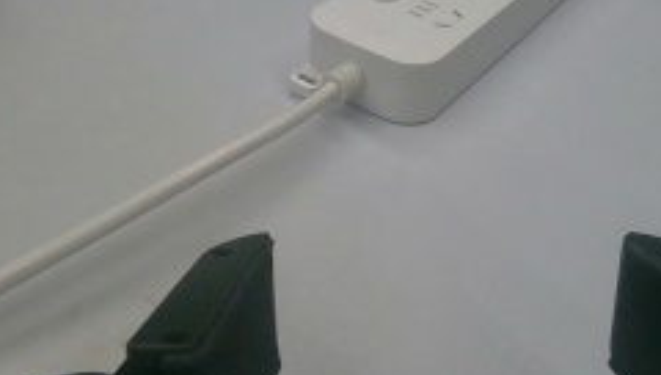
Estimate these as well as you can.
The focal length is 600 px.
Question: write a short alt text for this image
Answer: A white power strip and its cord seen between the dark jaws of a gripper.

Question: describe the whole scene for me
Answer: A white power strip lies at the top of the view, partly cut off by the frame, with its white cord running down to the left edge. Two dark gripper fingers are visible at the bottom, one left of center and one at the right edge. The surface around them is pale and otherwise empty.

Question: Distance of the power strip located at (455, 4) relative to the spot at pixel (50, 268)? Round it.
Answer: 0.21m

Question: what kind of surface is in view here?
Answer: It's a plain, smooth, light grey surface.

